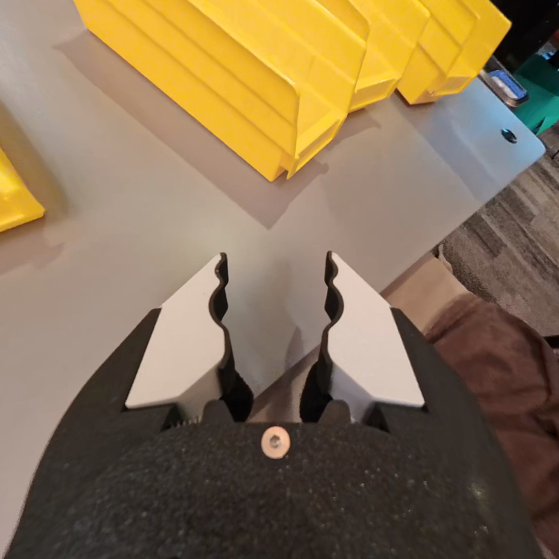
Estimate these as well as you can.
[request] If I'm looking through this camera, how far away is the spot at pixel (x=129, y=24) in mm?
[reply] 207 mm
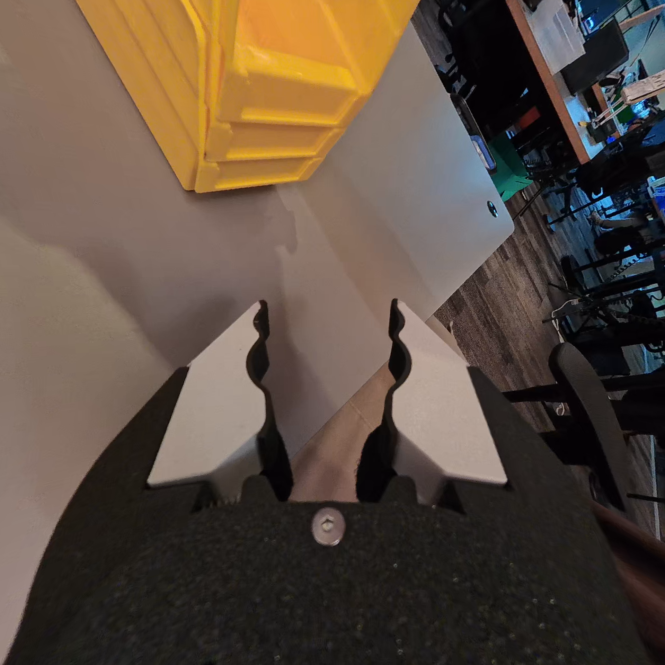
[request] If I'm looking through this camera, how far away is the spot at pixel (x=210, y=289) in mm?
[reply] 187 mm
